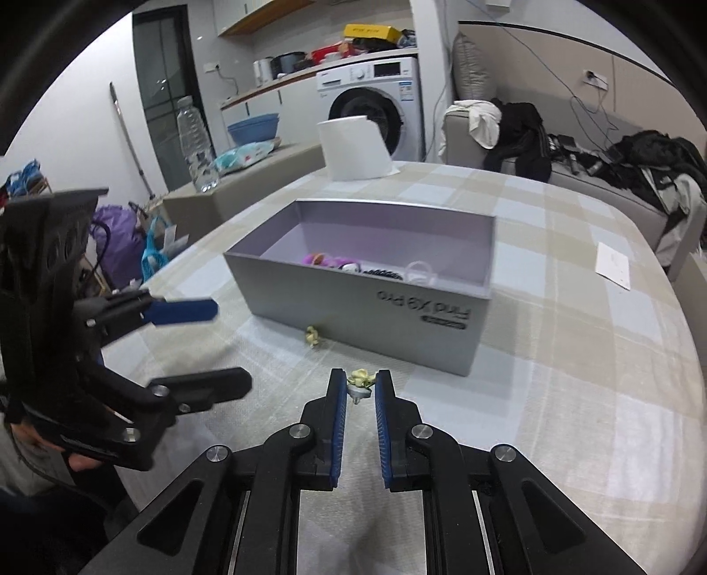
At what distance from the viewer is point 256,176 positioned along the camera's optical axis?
0.489 meters

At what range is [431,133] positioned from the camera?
1.158m

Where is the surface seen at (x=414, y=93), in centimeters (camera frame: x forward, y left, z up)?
(101.4, -26.1, 104.9)

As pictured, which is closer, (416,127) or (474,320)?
(474,320)

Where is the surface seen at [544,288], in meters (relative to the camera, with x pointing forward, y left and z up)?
(0.204, -0.163, 0.017)

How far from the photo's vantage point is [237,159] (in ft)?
1.656

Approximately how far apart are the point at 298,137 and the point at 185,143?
1.433 meters

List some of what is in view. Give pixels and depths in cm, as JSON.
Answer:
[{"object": "yellow flower earring", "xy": [361, 379], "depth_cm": 12.5}]

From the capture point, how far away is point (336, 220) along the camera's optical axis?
0.237 m

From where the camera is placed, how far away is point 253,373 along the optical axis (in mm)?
178

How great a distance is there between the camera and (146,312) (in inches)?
5.51

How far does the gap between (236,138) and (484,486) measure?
0.880 metres

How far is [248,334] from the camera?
20.7 centimetres

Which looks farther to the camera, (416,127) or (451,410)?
(416,127)

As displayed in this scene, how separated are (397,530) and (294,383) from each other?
110mm

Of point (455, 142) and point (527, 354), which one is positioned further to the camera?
point (455, 142)

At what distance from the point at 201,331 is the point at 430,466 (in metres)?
0.223

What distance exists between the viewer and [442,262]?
8.58 inches
